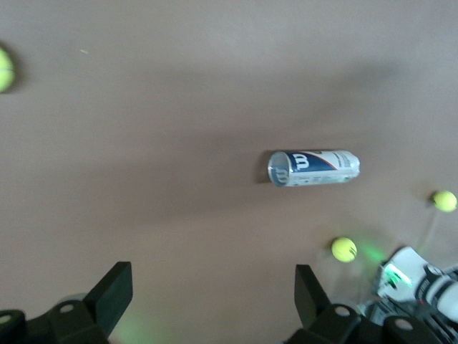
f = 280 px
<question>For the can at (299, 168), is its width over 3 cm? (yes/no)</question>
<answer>Yes.</answer>
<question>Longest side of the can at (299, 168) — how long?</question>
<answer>21.5 cm.</answer>
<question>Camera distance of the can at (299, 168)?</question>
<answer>56.5 cm.</answer>
